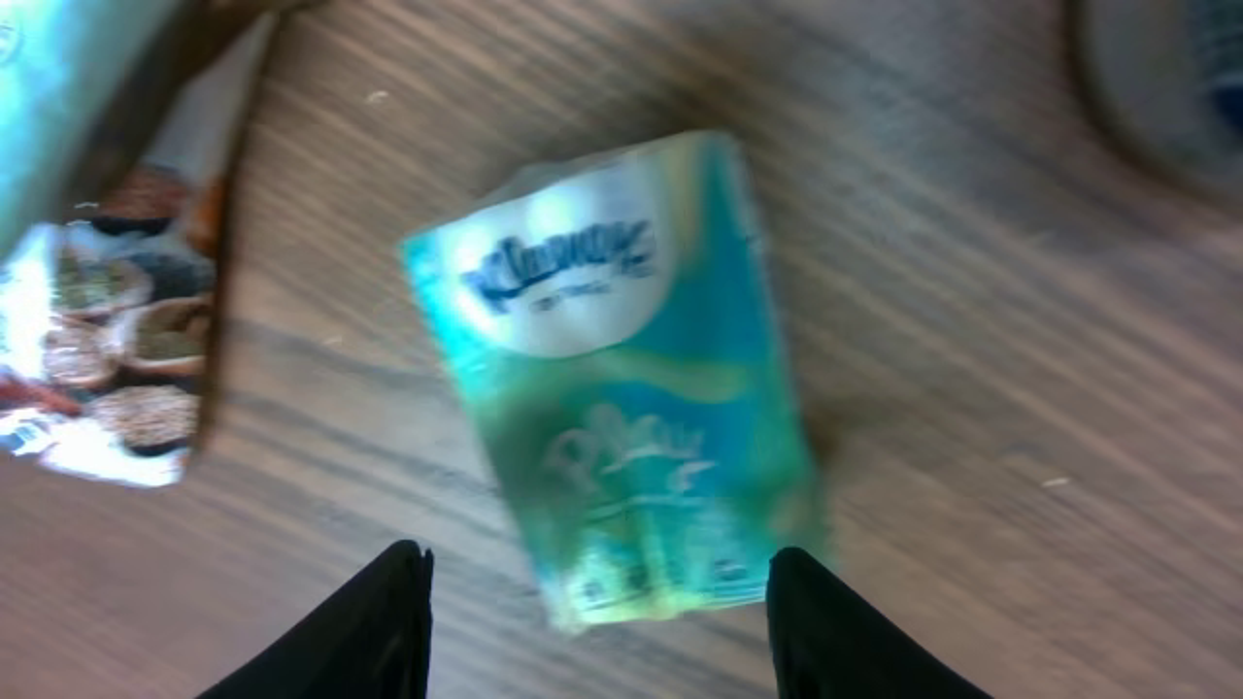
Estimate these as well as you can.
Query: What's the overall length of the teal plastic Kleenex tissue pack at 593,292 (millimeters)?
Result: about 75 mm
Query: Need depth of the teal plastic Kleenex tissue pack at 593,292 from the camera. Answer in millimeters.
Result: about 93 mm
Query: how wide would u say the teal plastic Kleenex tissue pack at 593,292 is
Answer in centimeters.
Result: about 5.0 cm
